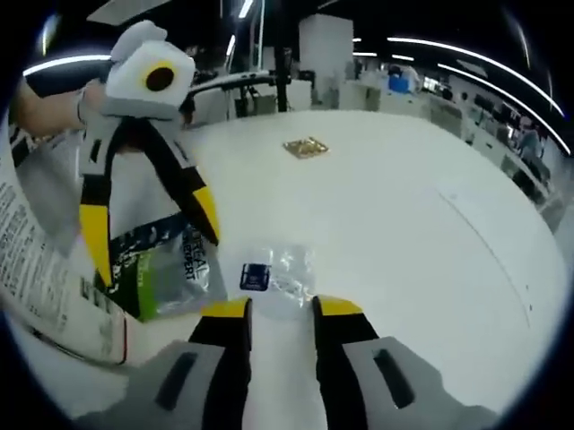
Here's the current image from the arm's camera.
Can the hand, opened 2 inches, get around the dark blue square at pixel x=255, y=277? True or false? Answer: true
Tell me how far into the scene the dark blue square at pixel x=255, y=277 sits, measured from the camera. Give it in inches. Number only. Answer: 5.5
